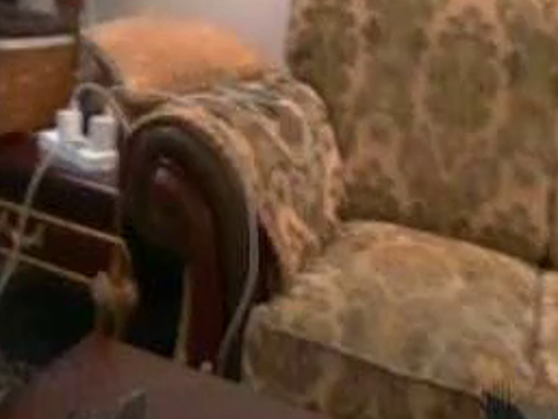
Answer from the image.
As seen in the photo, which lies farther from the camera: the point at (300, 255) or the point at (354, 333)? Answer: In this photo, of the point at (300, 255) and the point at (354, 333), the more distant one is the point at (300, 255).
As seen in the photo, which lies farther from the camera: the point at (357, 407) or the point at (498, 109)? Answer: In this photo, of the point at (357, 407) and the point at (498, 109), the more distant one is the point at (498, 109).
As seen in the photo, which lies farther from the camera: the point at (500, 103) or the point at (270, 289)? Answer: In this photo, of the point at (500, 103) and the point at (270, 289), the more distant one is the point at (500, 103).
